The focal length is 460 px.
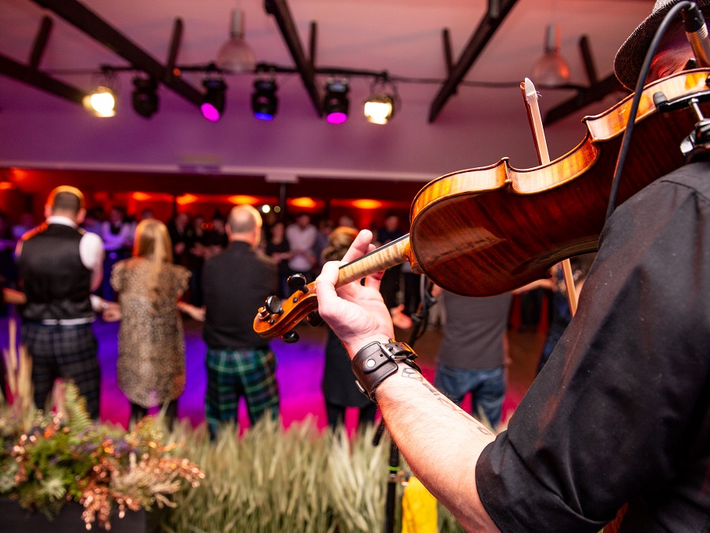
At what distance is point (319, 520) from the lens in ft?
6.27

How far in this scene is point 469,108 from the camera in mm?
7884

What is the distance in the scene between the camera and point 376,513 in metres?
1.83

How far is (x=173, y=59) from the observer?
590cm

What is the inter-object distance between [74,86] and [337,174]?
15.1ft

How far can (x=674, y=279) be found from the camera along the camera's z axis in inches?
19.5

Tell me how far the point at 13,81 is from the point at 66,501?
9.12 meters

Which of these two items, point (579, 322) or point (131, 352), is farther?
point (131, 352)

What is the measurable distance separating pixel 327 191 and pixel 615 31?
19.4ft

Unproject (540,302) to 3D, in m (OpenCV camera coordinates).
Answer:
(3.39, 0.65, 8.38)

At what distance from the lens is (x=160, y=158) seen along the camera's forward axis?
28.0 feet

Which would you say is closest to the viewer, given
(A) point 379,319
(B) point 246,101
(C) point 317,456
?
(A) point 379,319

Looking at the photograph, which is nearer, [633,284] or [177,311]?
[633,284]

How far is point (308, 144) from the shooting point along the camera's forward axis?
328 inches

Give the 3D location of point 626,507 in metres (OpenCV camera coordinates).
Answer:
(0.45, 0.40, 0.76)

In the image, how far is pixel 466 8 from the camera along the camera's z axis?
5.10 meters

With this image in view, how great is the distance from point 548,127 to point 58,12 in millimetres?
7108

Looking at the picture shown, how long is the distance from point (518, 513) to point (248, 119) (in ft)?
27.9

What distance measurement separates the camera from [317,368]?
18.2 feet

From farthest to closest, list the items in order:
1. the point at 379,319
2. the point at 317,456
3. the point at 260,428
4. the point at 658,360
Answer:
the point at 260,428 > the point at 317,456 > the point at 379,319 > the point at 658,360

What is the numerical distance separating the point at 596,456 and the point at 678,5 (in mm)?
565

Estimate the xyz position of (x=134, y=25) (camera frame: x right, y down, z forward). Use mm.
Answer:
(-2747, -3008, 5875)

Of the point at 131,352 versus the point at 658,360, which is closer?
the point at 658,360
